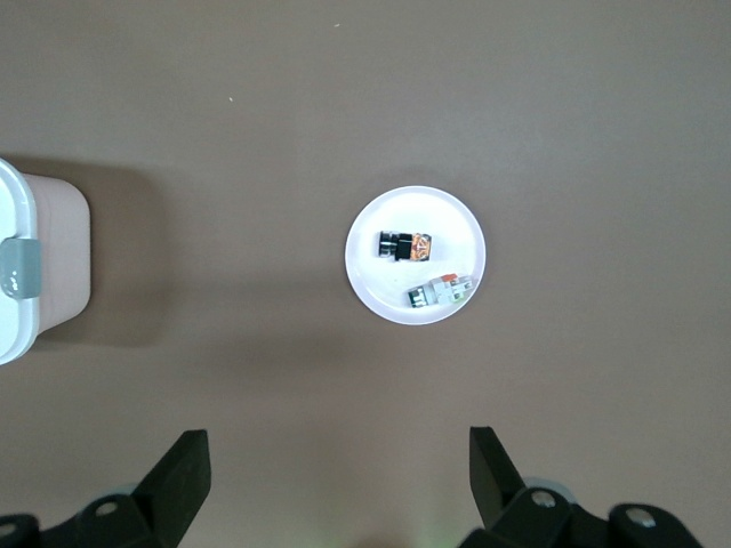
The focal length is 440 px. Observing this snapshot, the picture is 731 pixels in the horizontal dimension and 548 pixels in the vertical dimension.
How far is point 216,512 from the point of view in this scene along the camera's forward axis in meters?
0.68

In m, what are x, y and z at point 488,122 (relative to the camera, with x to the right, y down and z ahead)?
(0.156, -0.199, 0.571)

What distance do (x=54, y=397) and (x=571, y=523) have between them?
0.78 metres

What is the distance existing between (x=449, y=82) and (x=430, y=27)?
7.2 centimetres

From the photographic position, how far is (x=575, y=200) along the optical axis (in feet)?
1.90

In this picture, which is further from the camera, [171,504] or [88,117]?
[88,117]

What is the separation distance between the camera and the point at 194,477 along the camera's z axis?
0.14m

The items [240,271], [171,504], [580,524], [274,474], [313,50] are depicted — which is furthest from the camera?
[274,474]

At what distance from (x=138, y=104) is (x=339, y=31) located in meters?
0.29

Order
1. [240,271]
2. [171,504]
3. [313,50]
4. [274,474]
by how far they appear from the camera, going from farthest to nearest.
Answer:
1. [274,474]
2. [240,271]
3. [313,50]
4. [171,504]

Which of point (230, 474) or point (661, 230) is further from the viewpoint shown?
point (230, 474)

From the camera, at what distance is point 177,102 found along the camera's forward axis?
1.929ft

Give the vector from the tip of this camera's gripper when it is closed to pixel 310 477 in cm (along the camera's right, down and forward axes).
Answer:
(-7.7, 24.4, 49.9)

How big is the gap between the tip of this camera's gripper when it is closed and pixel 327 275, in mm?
456

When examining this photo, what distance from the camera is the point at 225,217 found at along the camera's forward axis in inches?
23.96

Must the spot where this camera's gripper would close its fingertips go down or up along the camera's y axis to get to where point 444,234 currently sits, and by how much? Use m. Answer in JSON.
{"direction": "up", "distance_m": 0.115}

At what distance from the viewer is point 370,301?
1.980ft

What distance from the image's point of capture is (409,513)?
26.11 inches

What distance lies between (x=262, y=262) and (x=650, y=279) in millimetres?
529

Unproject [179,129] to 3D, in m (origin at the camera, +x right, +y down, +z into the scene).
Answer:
(-0.254, -0.198, 0.593)

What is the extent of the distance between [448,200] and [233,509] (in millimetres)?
565

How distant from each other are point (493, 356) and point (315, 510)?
359 mm

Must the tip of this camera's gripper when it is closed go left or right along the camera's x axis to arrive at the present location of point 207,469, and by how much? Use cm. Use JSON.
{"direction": "left", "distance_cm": 4.4}

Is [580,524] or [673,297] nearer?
[580,524]

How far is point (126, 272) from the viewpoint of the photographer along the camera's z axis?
628 mm

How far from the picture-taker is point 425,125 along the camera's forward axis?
0.58 meters

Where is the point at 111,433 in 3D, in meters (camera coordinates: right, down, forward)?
(-0.392, 0.241, 0.669)
